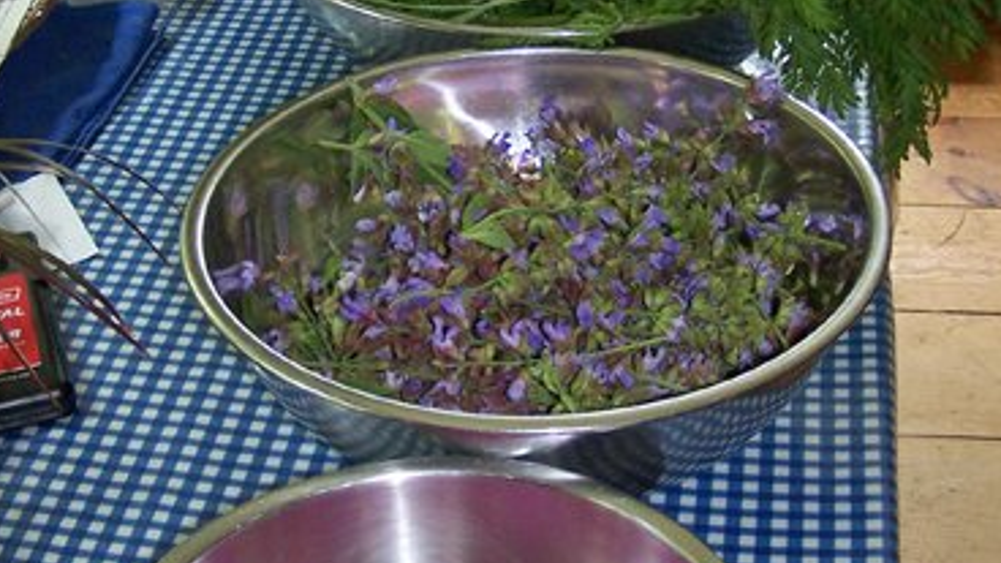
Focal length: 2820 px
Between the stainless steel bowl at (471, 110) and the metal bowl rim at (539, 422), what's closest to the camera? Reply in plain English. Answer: In this photo, of the stainless steel bowl at (471, 110) and the metal bowl rim at (539, 422), the one closer to the camera is the metal bowl rim.
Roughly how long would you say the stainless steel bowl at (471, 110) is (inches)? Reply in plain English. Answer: Measured end to end, the stainless steel bowl at (471, 110) is approximately 17.4 inches.
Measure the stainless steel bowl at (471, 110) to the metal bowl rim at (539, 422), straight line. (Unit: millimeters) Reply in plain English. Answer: Measured in 3D, the distance from the stainless steel bowl at (471, 110) to the metal bowl rim at (539, 422) is 399 millimeters.
